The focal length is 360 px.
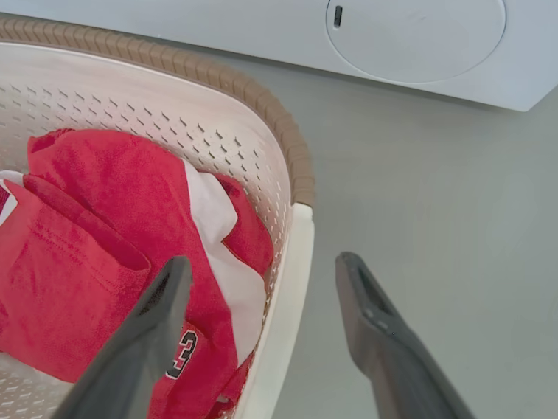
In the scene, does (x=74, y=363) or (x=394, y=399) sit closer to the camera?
(x=394, y=399)

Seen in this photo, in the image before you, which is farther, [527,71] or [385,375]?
[527,71]

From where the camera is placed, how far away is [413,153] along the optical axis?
0.313 metres

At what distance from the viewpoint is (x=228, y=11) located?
260 millimetres

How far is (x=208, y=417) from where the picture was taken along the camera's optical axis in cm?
23.6

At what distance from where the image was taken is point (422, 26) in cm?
23.0

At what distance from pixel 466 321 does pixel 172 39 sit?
0.337 meters

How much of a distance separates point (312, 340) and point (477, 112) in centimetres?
23.5

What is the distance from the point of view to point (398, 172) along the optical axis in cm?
31.0

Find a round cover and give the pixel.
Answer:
(416, 18)

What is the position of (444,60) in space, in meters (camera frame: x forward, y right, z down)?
(0.255, 0.116, -0.104)

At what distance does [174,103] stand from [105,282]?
11.1 centimetres

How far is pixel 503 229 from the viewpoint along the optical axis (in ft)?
0.963

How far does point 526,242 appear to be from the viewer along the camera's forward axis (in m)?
0.290

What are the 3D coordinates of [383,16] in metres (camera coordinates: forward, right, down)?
(0.230, 0.067, -0.123)

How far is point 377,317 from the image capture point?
0.080 m

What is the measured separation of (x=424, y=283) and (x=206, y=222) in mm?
180

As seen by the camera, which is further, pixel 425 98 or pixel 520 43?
pixel 425 98
